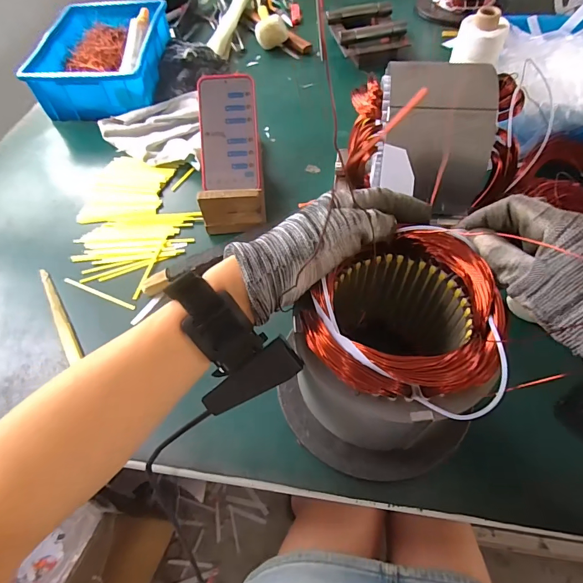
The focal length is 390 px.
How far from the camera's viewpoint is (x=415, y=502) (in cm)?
35.3

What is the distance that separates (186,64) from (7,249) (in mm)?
449

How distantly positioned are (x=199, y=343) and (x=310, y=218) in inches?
4.25

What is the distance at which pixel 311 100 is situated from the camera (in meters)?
0.70

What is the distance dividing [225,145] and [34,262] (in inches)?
11.96

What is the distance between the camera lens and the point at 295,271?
25.1cm

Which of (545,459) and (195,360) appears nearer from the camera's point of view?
(195,360)

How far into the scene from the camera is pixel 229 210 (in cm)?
50.4

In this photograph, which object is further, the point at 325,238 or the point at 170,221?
the point at 170,221

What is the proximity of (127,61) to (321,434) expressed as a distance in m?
0.70

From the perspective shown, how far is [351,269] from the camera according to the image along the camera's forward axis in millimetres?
317

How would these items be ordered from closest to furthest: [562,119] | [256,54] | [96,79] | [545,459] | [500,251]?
[500,251], [545,459], [562,119], [96,79], [256,54]

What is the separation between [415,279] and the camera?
332 millimetres

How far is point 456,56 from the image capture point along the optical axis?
535 millimetres

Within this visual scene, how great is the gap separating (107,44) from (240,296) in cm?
72.5

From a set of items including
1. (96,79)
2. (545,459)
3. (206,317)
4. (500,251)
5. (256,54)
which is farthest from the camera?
(256,54)

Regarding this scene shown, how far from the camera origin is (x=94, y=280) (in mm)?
506

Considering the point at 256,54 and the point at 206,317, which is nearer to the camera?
the point at 206,317

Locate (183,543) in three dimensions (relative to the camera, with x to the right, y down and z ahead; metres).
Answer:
(-0.263, 0.616, 0.942)

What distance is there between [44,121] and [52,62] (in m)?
0.11

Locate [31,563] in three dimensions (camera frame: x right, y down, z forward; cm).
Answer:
(-49.0, 51.3, 72.7)

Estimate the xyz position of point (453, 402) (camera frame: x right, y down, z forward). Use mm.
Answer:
(111, 76, 265)

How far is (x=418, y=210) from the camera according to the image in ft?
0.99
